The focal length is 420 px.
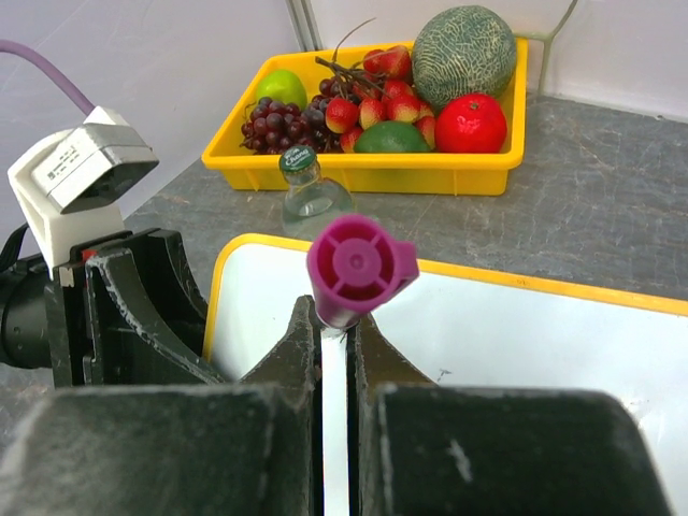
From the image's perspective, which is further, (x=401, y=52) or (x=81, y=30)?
(x=81, y=30)

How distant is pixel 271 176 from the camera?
1.695ft

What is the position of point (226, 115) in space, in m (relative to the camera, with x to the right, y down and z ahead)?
(-0.201, -0.248, 0.727)

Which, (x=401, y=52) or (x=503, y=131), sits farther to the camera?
(x=401, y=52)

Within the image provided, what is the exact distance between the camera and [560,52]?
51.4cm

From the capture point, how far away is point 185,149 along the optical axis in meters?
0.693

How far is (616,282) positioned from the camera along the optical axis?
1.184 feet

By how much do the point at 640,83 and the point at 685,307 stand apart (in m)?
0.454

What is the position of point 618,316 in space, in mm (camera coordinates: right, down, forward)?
(110, 23, 166)

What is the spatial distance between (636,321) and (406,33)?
1.990ft

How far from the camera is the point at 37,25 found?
488 mm

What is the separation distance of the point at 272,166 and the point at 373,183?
0.385 feet

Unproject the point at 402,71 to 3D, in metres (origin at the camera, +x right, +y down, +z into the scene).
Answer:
(0.072, -0.222, 0.497)

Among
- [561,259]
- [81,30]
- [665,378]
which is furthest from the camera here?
[81,30]

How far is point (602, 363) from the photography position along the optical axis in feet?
0.550

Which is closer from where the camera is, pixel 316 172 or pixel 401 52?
pixel 316 172

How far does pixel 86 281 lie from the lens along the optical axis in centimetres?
19.7

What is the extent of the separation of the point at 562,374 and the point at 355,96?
43.4 cm

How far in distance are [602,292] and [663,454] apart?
0.209 feet

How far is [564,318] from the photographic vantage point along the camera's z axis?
174 millimetres

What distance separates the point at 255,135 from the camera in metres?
0.555

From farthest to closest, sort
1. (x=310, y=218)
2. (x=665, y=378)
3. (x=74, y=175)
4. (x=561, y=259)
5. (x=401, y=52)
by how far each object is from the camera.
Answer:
(x=401, y=52)
(x=561, y=259)
(x=310, y=218)
(x=74, y=175)
(x=665, y=378)

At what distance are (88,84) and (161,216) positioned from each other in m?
0.197
